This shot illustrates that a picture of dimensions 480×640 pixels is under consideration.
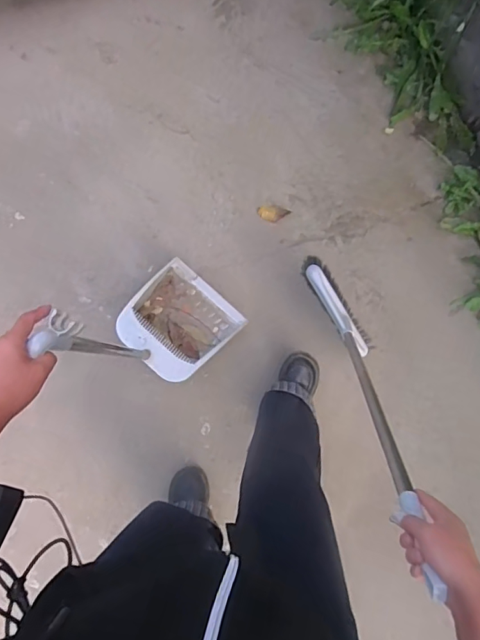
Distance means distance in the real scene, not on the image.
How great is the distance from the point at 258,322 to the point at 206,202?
39.6cm

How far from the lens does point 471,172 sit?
60.83 inches

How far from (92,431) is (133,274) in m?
0.47

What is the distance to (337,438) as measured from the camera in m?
1.41

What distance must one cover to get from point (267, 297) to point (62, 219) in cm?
65.6

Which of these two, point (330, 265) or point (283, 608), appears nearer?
point (283, 608)

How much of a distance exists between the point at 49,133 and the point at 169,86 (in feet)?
1.31

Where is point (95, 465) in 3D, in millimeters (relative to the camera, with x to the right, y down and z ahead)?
(-411, 416, 1362)

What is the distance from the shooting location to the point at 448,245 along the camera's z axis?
4.927 feet

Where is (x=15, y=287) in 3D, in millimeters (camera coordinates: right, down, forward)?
(-660, -95, 1411)

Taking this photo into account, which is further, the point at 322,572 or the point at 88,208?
the point at 88,208

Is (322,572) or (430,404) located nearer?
(322,572)

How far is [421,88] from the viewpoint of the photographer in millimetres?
1551

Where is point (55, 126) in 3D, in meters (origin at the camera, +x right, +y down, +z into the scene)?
(-0.566, -0.594, 1.475)

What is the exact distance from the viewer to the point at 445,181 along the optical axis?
1.52 m

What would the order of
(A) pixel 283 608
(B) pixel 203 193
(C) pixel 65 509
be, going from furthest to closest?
(B) pixel 203 193
(C) pixel 65 509
(A) pixel 283 608

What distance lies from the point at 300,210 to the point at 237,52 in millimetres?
561

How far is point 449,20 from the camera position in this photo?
56.83 inches

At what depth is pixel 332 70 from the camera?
1555 mm

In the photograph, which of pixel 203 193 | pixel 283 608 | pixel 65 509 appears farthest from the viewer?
pixel 203 193

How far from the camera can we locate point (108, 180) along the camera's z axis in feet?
4.75

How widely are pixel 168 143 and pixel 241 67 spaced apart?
353mm

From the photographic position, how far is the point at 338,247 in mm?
1477
